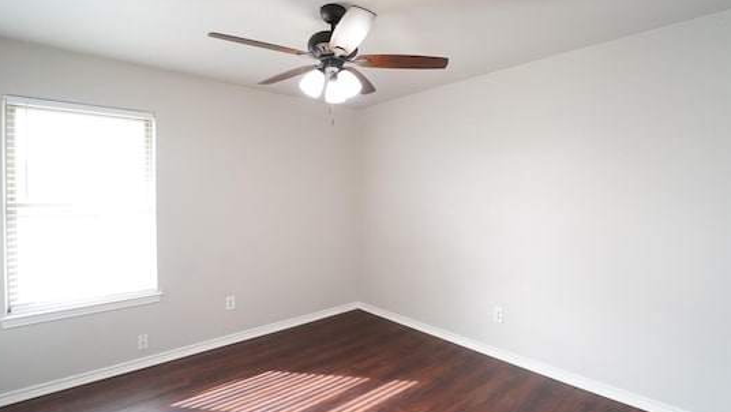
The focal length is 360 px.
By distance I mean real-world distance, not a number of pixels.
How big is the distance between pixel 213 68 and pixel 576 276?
11.2 ft

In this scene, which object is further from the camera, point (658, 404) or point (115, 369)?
point (115, 369)

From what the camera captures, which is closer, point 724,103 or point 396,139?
point 724,103

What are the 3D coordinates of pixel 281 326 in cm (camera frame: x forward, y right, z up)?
(388, -89, -129)

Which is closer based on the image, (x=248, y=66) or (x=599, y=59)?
(x=599, y=59)

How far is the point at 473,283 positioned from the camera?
11.0ft

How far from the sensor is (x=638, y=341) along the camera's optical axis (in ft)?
7.75

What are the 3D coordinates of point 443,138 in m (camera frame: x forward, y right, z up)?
(3.55, 0.80, 0.69)

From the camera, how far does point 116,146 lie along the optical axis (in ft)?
9.70

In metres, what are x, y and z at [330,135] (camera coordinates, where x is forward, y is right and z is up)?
(4.28, -0.41, 0.85)

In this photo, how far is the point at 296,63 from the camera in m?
2.94

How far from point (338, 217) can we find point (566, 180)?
8.37 feet

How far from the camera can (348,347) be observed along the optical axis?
3430mm

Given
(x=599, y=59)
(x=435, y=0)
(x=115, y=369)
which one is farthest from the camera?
(x=115, y=369)

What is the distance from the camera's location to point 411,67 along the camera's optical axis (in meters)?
2.03

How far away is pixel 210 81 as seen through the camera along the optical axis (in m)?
3.36

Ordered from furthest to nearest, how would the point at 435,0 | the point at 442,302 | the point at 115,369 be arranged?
1. the point at 442,302
2. the point at 115,369
3. the point at 435,0

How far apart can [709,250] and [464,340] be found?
2.02m

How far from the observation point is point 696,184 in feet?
6.97

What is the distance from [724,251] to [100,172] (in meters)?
4.36

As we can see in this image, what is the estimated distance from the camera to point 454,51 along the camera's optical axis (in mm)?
2651

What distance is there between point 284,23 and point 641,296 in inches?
117

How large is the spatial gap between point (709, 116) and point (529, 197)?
120 cm
